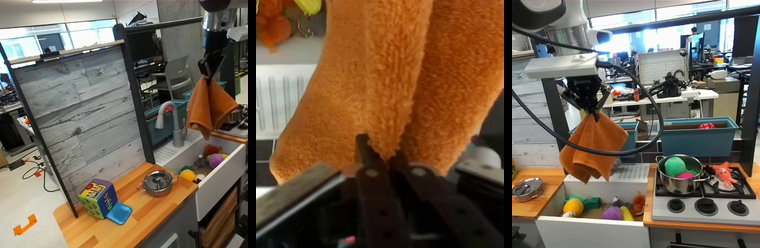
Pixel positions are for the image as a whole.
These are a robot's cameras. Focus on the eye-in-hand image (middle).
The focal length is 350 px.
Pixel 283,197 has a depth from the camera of 105 millimetres.
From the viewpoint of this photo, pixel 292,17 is 492 millimetres away.
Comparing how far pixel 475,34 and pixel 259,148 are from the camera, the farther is pixel 259,148.
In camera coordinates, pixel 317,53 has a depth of 468 millimetres.
